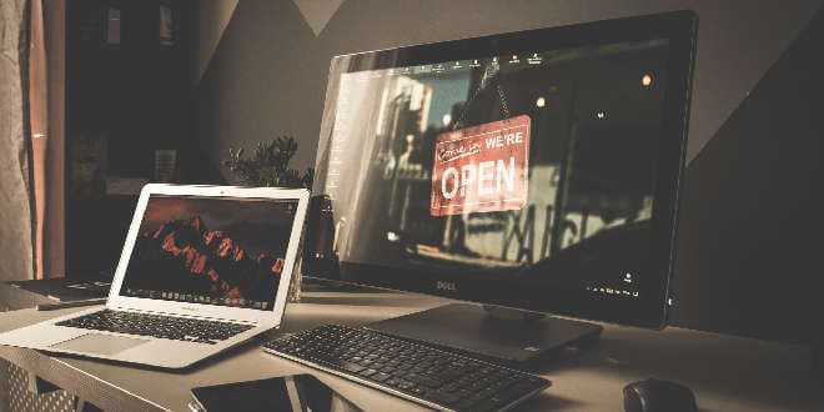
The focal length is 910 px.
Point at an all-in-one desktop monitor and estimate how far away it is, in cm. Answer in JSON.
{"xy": [510, 180], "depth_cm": 112.1}
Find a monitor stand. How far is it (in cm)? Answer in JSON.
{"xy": [491, 331], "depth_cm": 114.8}
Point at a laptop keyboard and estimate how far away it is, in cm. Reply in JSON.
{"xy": [159, 325], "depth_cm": 114.0}
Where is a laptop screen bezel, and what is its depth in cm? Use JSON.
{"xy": [211, 309], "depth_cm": 120.5}
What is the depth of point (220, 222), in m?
1.276
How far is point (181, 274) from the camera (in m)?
1.245
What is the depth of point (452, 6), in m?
1.551
